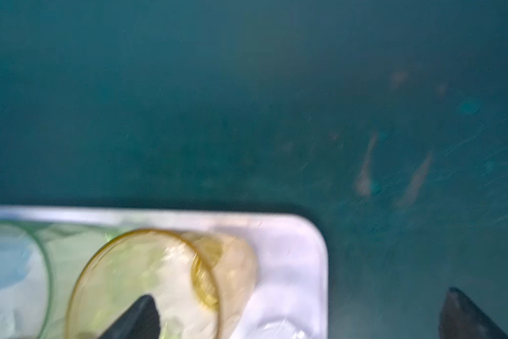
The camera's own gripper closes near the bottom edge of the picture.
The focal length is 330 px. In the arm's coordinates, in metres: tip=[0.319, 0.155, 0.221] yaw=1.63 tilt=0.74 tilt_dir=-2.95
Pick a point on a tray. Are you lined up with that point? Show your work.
Tray: at (287, 242)
Where the gripper would land if lowered straight down: (316, 248)
Offset right in the image ≈ -0.026 m
Offset up in the image ≈ 0.005 m
Image right, in the arm's axes = (cos(yaw), sin(yaw)) = (cos(1.63), sin(1.63)) = (-0.059, 0.998)
Image up, in the arm's axes = (-sin(yaw), cos(yaw)) = (-0.998, -0.059)
Move = offset right * image right + offset up * image up = -0.026 * (-0.059, 0.998) + 0.005 * (-0.998, -0.059) = (-0.003, -0.026) m
Target = tip + move = (0.319, 0.155) + (-0.003, -0.026) = (0.316, 0.129) m
Distance to move = sqrt((-0.003)^2 + (-0.026)^2) = 0.026 m
Lined up (within 0.02 m)? 0.026 >= 0.02, so no
